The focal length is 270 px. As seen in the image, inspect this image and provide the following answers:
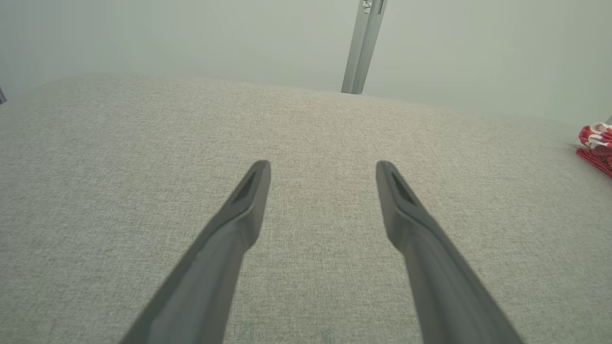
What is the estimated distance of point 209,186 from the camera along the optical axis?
226mm

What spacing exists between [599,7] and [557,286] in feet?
2.949

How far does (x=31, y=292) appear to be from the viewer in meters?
0.152

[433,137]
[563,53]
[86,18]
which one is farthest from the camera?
[563,53]

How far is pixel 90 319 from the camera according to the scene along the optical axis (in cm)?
14.8

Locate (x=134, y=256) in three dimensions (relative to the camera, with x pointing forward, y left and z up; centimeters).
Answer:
(17.5, 11.1, -5.5)

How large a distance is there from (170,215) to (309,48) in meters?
0.570

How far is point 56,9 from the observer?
0.520m

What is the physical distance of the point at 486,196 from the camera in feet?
0.864

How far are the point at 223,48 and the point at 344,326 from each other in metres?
0.643

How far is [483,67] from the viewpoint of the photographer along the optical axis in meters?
0.715

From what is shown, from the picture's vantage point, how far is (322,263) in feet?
0.621

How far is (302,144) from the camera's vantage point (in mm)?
288

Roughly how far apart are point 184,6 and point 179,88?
323mm

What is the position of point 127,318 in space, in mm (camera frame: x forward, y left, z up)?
(151, 100, -82)

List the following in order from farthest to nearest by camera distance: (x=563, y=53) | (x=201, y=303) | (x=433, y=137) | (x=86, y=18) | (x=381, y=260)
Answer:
(x=563, y=53) > (x=86, y=18) > (x=433, y=137) > (x=381, y=260) > (x=201, y=303)

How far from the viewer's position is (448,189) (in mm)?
262

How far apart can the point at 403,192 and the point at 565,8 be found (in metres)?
0.939

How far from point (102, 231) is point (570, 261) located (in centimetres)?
37.3

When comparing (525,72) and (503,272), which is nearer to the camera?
(503,272)

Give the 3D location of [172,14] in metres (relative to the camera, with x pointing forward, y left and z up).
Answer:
(0.555, 0.291, 0.343)

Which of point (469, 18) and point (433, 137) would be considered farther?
point (469, 18)
